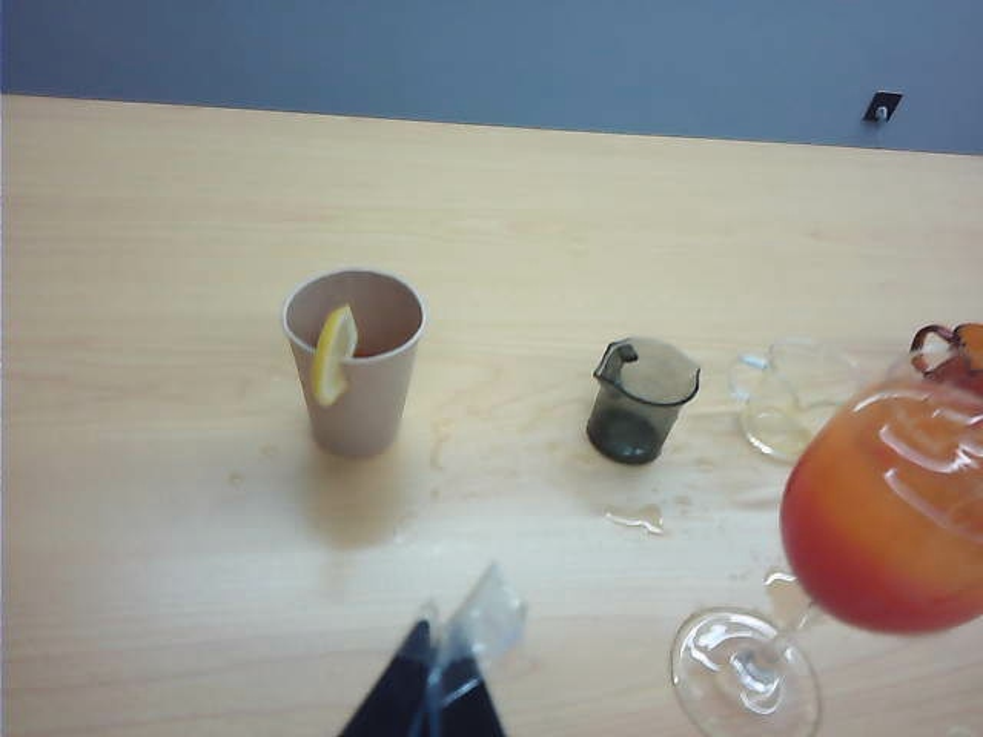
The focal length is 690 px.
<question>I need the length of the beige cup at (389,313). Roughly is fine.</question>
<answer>11 cm</answer>
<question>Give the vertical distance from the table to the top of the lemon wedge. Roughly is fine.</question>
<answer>12 cm</answer>
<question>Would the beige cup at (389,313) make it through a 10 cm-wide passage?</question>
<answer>yes</answer>
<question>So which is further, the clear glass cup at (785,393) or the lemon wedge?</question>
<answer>the clear glass cup</answer>
